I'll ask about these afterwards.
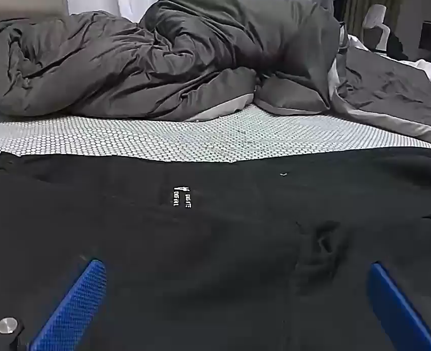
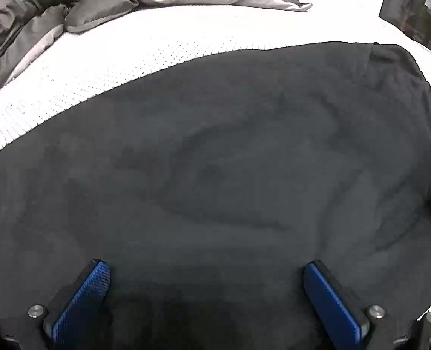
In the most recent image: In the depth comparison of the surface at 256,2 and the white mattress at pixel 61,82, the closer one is the white mattress at pixel 61,82.
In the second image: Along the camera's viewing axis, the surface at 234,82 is 7.9 in out.
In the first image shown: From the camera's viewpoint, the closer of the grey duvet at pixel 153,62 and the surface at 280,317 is the surface at 280,317.
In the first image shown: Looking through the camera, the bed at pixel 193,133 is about 24.5 in away.
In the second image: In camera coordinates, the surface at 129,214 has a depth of 5.1 in.
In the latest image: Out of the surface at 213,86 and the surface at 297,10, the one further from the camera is the surface at 297,10.
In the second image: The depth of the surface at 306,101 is 7.4 in.
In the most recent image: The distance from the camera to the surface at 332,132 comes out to 6.6 in.
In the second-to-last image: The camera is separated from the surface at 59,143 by 21.0 in.
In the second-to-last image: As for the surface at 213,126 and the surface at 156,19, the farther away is the surface at 156,19.
